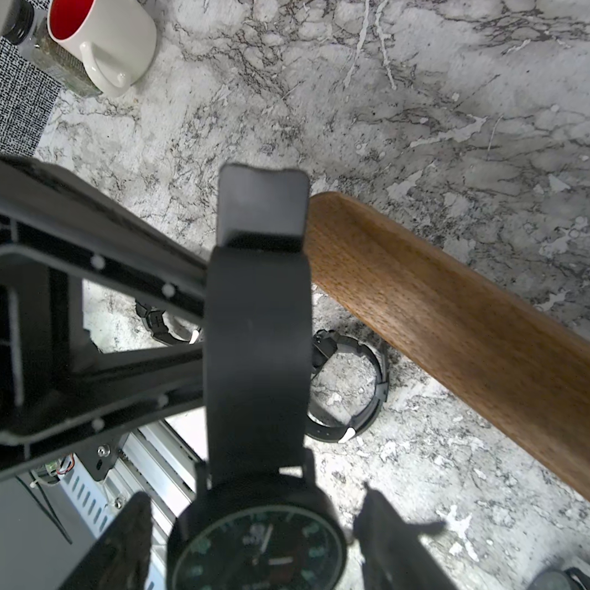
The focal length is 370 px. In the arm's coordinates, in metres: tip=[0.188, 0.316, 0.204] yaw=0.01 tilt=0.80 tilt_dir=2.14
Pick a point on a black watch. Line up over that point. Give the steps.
Black watch: pixel (255, 562)
Spot straight below the gripper: (258, 516)
Error right in the image ≈ 0.006 m
Error up in the image ≈ -0.004 m
Image right, in the arm's axes = (cos(yaw), sin(yaw)) = (cos(0.01), sin(0.01)) = (1.000, 0.010)
Image up, in the arm's axes = (-sin(yaw), cos(yaw)) = (-0.010, 1.000)
Move = error right * image right + error up * image up = 0.006 * (1.000, 0.010) + (-0.004) * (-0.010, 1.000) = (0.006, -0.004) m
Goal = tip + move = (0.188, 0.316) + (0.006, -0.004) = (0.194, 0.312) m
Length of the move = sqrt(0.006^2 + (-0.004)^2) = 0.007 m
Lined up before the move (within 0.02 m)? 0.007 < 0.02, so yes
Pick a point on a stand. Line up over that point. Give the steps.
Stand: pixel (543, 384)
Spot straight below the gripper: (258, 516)
Error right in the image ≈ 0.077 m
Error up in the image ≈ 0.031 m
Image right, in the arm's axes = (cos(yaw), sin(yaw)) = (cos(0.01), sin(0.01)) = (1.000, 0.010)
Image up, in the arm's axes = (-sin(yaw), cos(yaw)) = (-0.010, 1.000)
Move = error right * image right + error up * image up = 0.077 * (1.000, 0.010) + 0.031 * (-0.010, 1.000) = (0.077, 0.032) m
Goal = tip + move = (0.188, 0.316) + (0.077, 0.032) = (0.265, 0.348) m
Length of the move = sqrt(0.077^2 + 0.032^2) = 0.083 m
Lined up before the move (within 0.02 m)? 0.083 >= 0.02, so no
